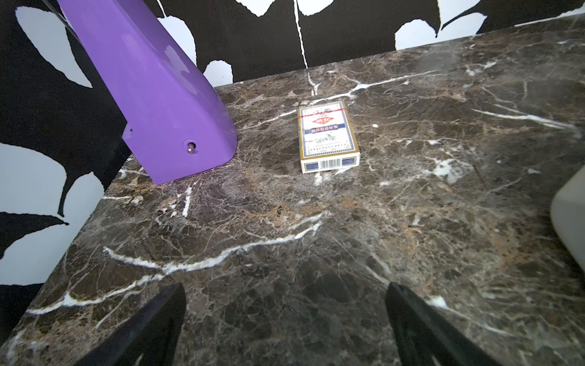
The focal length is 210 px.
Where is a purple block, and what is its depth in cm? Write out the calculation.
Location: (152, 82)
Opposite edges: (112, 95), (189, 58)
Size in the image = sqrt((189 - 112)**2 + (95 - 58)**2) = 85 px
Real size ~ 7.7 cm
Distance from the camera = focal length * real size / size in the image = 210 * 7.7 / 85 = 19.0 cm
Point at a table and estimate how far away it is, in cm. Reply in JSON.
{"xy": [285, 238], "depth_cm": 18.2}
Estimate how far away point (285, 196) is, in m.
0.209
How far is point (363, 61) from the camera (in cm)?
35.6
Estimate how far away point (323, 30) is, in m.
0.340
